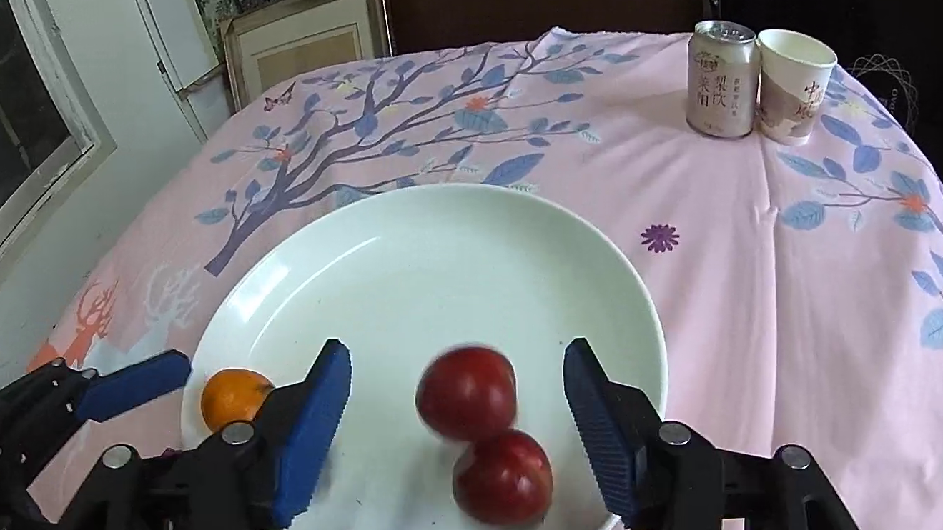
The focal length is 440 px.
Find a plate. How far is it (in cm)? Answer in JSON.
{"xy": [385, 263], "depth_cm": 28.6}
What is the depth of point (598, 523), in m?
0.130
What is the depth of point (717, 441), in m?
0.163
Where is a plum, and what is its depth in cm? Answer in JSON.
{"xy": [465, 393], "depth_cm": 15.7}
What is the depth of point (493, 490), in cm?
14.2
